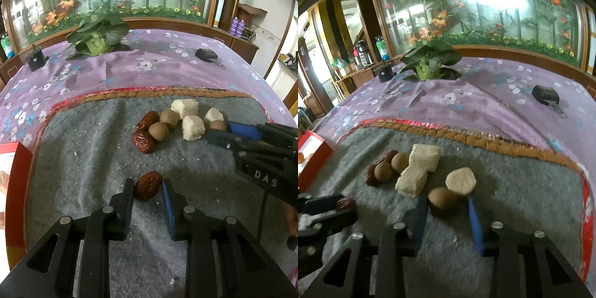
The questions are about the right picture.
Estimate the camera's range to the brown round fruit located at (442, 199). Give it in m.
0.107
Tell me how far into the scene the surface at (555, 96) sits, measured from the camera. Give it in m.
0.204
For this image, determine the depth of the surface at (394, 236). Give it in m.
0.061
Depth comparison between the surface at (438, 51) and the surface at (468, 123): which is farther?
surface at (438, 51)
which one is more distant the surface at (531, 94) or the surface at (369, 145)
surface at (531, 94)
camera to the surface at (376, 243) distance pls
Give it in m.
0.058
